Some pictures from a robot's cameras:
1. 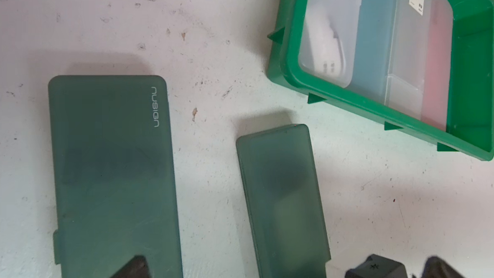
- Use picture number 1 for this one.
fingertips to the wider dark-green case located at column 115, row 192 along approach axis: 7.9 cm
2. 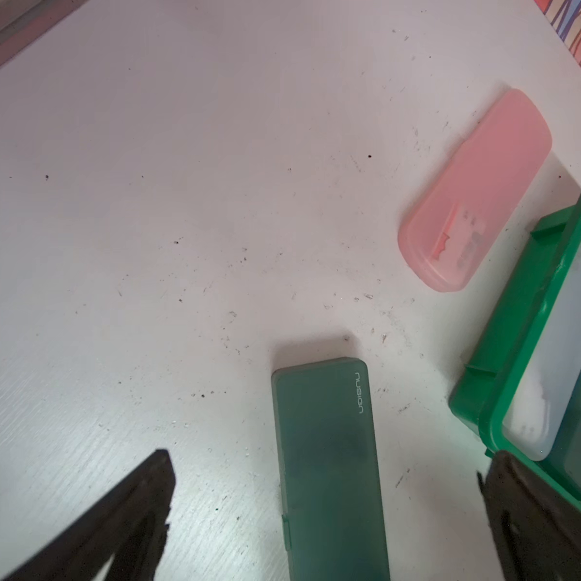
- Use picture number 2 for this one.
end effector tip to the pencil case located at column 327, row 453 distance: 14.0 cm
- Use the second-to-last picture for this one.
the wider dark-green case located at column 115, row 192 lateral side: Left
